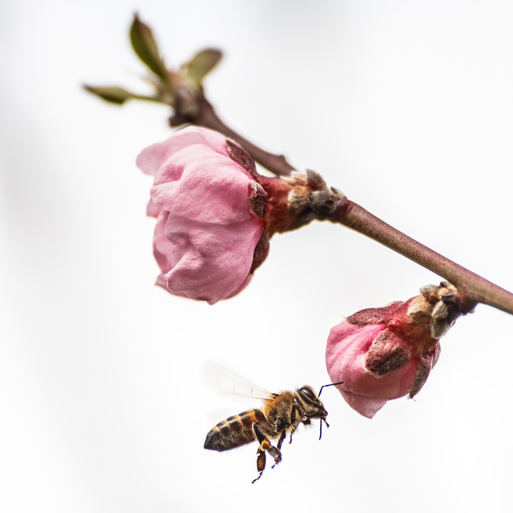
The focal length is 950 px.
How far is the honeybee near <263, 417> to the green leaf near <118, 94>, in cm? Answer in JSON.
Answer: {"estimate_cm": 4.1}
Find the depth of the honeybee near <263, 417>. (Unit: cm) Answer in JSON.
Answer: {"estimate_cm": 10.8}
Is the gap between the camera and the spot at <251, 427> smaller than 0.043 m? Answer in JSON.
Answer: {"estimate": false}
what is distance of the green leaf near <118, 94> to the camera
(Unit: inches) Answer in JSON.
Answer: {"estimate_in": 4.4}
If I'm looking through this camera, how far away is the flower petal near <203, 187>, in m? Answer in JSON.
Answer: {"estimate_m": 0.089}
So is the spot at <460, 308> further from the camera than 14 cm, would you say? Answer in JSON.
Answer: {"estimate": false}
